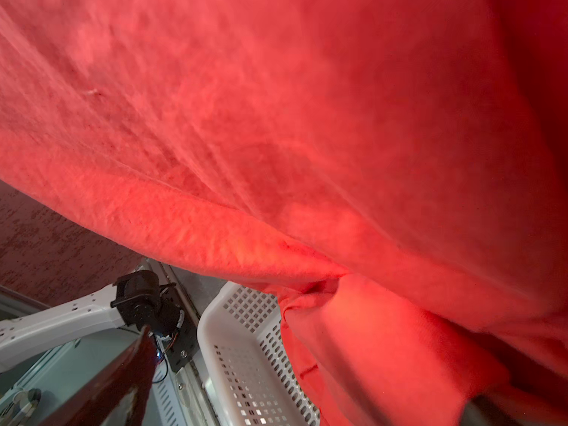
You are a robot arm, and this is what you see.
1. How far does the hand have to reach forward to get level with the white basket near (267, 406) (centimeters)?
12.3 cm
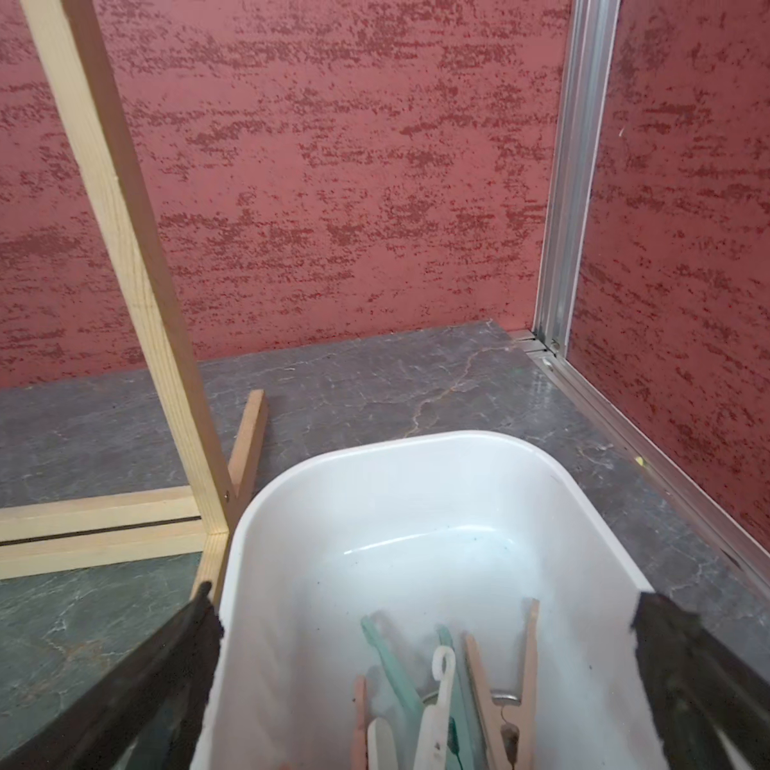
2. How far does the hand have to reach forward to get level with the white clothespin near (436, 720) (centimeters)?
3.2 cm
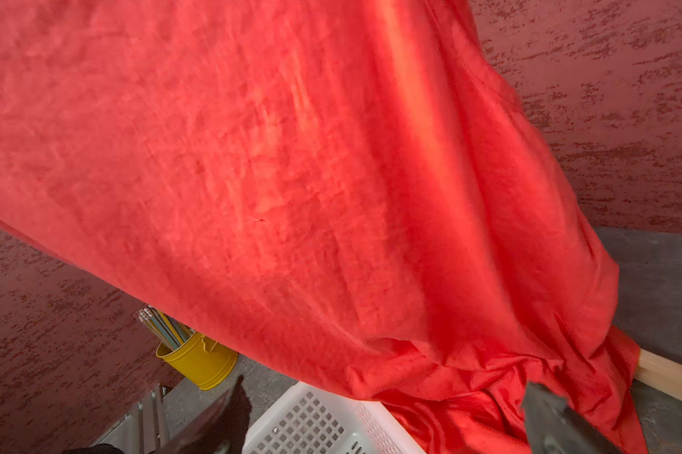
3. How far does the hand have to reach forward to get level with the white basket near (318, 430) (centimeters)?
16.9 cm
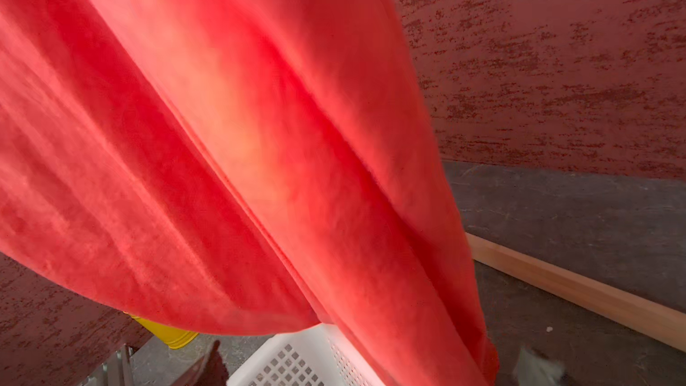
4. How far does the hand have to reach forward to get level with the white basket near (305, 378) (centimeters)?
18.4 cm
